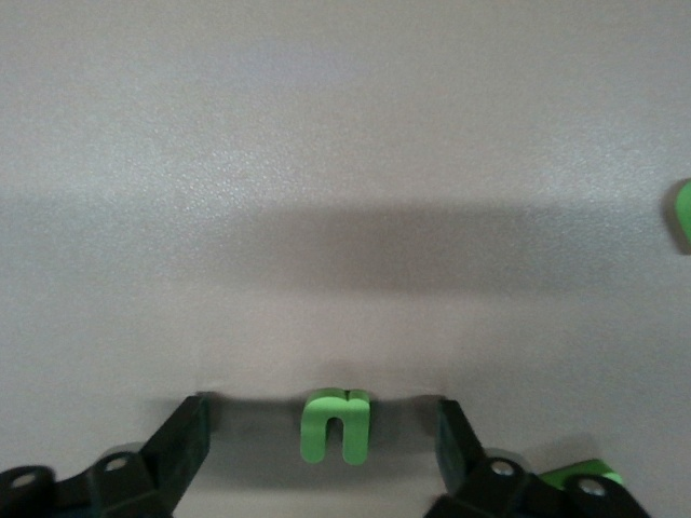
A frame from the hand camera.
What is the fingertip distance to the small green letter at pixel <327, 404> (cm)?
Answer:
2.7
